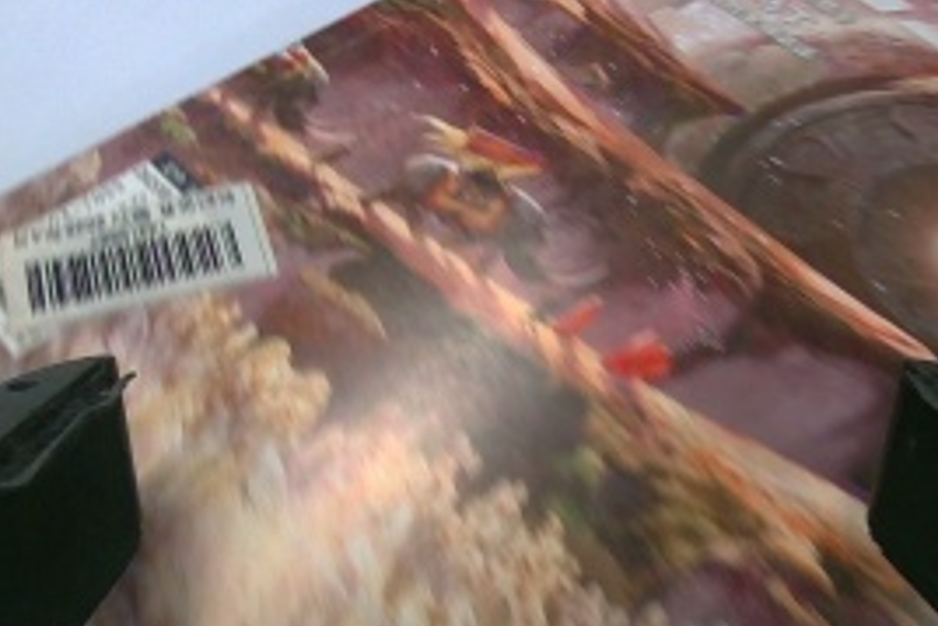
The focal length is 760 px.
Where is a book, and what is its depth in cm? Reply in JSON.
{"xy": [621, 201], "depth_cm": 13.6}
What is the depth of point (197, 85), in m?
0.17
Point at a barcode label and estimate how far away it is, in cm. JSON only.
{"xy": [180, 246], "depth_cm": 12.2}
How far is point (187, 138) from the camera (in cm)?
13.2
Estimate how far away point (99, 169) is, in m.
0.13
